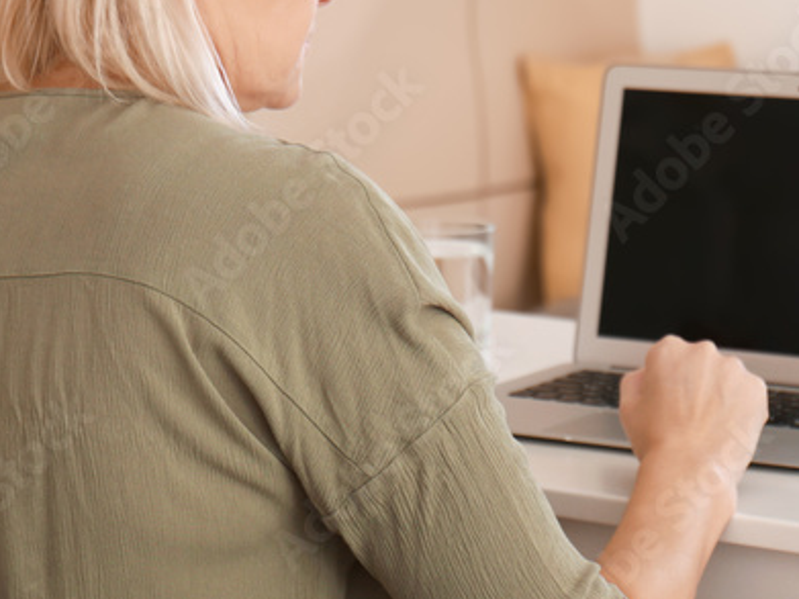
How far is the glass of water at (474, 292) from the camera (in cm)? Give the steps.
Edges: (486, 222), (488, 368)
Real size ≈ 14.2 cm
Apparent size = √((488 − 486)² + (368 − 222)²) = 146 px
Focal length ≈ 2090 px
Depth = focal length × real size ÷ apparent size = 2090 × 14.2 ÷ 146 = 203.3 cm
